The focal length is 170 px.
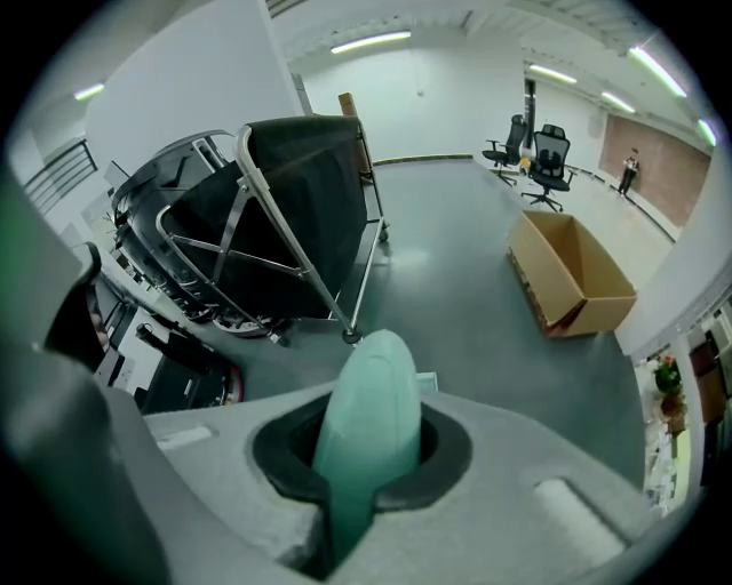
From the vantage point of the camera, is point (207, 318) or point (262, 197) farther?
point (207, 318)

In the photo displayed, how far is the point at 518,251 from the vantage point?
744 mm

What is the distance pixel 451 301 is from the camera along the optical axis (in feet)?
2.680

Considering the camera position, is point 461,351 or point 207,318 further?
point 207,318

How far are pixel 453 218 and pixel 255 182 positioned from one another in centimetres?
144.7

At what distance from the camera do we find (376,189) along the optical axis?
37.46 inches

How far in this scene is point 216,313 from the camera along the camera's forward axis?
32.84 inches

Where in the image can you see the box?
(572, 274)

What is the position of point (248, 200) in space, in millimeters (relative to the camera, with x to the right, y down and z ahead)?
(-225, -178, 266)

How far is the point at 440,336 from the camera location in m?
0.721

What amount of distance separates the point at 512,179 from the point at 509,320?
321.2 centimetres

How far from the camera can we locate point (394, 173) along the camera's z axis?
245.4 cm

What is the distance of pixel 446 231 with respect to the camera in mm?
1186

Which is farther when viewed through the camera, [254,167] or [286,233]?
[286,233]

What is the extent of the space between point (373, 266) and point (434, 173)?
7.235 ft

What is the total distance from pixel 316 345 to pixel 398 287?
0.534 meters

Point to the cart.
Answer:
(286,217)

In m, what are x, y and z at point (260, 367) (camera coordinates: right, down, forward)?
(-0.584, 0.395, 0.811)

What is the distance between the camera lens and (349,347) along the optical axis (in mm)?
806
